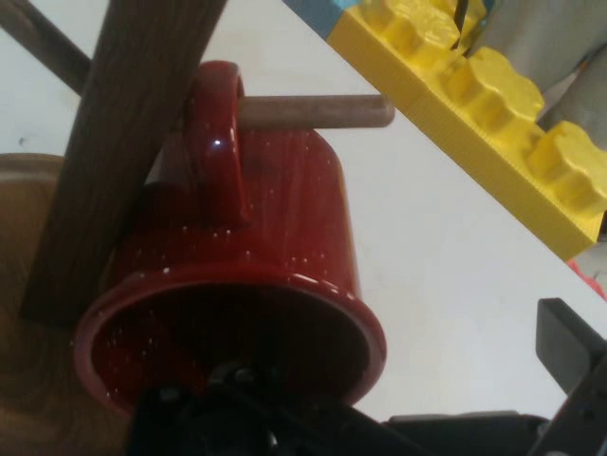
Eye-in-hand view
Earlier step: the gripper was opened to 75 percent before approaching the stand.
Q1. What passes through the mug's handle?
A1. A wooden peg passes through the mug's handle.

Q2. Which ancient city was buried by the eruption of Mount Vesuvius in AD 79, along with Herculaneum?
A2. Pompeii

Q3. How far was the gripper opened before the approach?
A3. 75 percent

Q4. Is the peg at pixel x=319, y=112 farther from the camera than the spot at pixel x=583, y=78, or is it the other way around? Format: JSON
A4. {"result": "spot at pixel x=583, y=78"}

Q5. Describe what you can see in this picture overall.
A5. A shiny red mug is on a dark wooden stand with pegs, above a white surface. Yellow studded toy-like bricks run across the upper right corner. Black gripper parts show along the bottom and right edges.

Q6. I need to know: is the spot at pixel x=423, y=199 nearer the camera than the handle at pixel x=216, y=142 is? Format: JSON
A6. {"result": false}

Q7. The spot at pixel x=291, y=87: more than 81 cm from the lens or not? Format: JSON
A7. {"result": false}

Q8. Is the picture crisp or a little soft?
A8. A little soft and grainy

